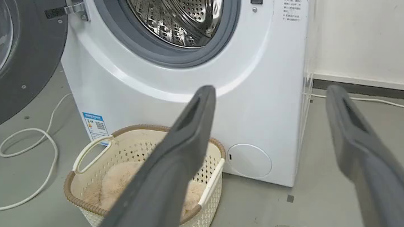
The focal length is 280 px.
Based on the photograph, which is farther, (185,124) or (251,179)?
(251,179)

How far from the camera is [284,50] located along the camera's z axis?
48.2 cm

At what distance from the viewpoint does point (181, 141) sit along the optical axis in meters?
0.09

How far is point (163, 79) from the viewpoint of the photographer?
67.8 cm

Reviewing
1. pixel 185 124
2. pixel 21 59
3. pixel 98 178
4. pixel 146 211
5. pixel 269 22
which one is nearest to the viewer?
pixel 146 211

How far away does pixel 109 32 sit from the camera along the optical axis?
672mm

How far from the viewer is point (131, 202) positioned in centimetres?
7.6

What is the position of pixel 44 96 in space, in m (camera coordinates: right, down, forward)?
(-0.624, -0.076, 1.270)

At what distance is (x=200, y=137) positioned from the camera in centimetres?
9.6

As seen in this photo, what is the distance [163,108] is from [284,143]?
11.81 inches

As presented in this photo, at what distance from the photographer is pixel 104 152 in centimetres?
72.4

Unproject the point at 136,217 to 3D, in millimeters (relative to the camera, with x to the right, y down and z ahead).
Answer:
(-15, 24, 73)

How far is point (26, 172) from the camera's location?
0.90 m

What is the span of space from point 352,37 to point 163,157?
40.01 inches

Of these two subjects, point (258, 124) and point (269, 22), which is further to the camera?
point (258, 124)

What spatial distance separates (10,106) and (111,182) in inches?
9.98

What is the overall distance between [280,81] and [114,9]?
407mm

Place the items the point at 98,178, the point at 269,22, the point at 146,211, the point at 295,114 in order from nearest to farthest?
the point at 146,211
the point at 269,22
the point at 295,114
the point at 98,178

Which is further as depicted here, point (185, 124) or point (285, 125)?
point (285, 125)

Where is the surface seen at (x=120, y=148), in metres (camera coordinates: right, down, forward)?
(-0.193, 0.081, 0.750)

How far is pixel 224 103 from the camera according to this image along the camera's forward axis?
617 mm

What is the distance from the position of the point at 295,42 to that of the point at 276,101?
0.14 meters

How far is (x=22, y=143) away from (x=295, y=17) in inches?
37.53
